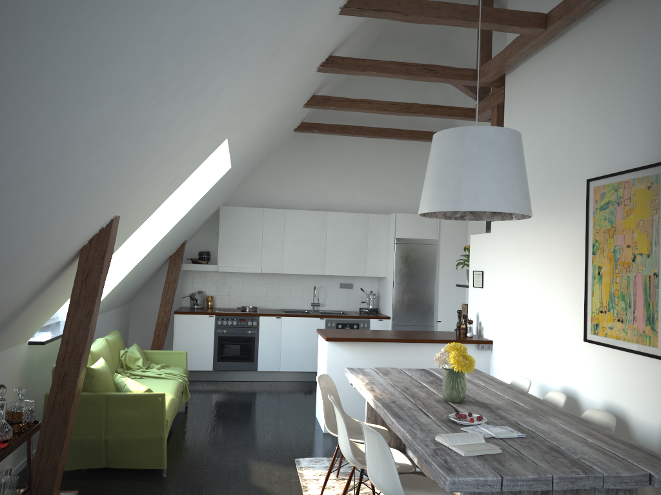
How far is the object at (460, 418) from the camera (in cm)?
310.9
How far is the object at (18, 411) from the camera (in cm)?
294.2
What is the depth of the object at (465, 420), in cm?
311.9
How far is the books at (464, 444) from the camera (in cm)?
269.8
